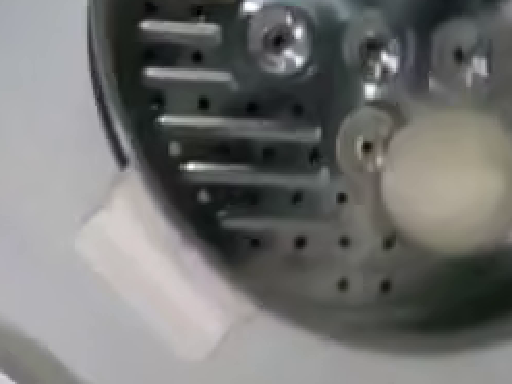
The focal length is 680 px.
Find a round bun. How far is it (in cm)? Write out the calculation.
Position in the image: (457, 162)
Opposite edges: (454, 108), (454, 256)
Size in pixels = 256 − 108 = 148 px
True size ≈ 7.4 cm
Distance from the camera = focal length × true size / size in pixels = 680 × 7.4 / 148 = 34.0 cm
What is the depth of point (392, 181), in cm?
34.9
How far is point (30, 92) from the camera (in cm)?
47.4
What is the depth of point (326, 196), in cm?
36.1
